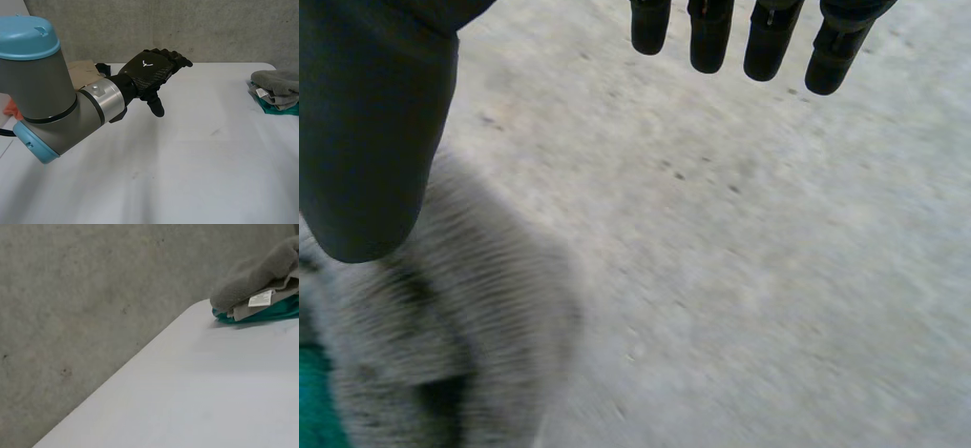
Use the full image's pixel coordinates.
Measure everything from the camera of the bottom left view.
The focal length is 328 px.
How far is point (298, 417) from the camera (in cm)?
37.0
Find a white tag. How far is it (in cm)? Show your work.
Location: (261, 299)
Edge pixels: (250, 297), (271, 297)
Span in the image = 271 - 250 = 21 px
Physical span: about 4.0 cm
Depth = focal length * physical span / span in the image = 328 * 4.0 / 21 = 62.5 cm
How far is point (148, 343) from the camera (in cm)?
84.0
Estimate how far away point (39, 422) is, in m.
0.615
